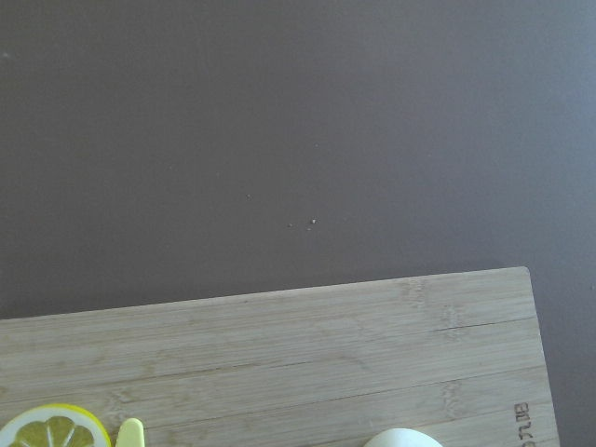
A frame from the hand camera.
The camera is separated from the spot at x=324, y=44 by 12.0 in.
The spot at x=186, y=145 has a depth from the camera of 10.7 in.
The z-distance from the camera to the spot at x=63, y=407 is 8.5 in.
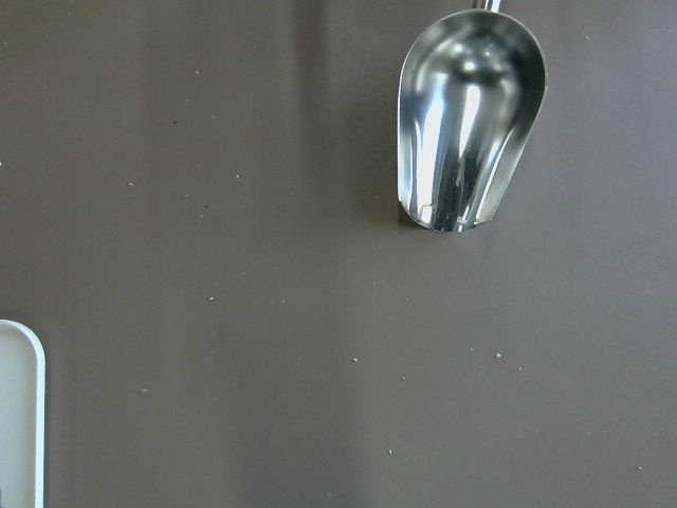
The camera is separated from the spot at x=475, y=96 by 13.8 in.
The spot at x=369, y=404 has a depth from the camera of 14.0 in.
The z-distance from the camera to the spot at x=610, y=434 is 13.4 in.
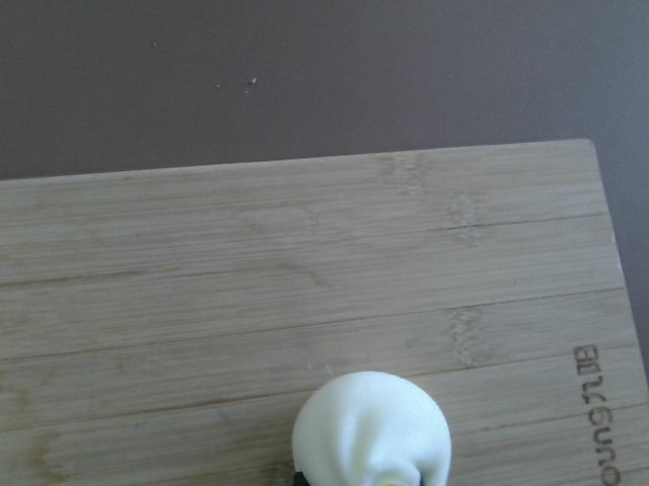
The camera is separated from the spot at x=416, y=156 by 7.8 in.
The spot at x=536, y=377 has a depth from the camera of 7.3 in.
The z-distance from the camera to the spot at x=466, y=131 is 8.7 in.
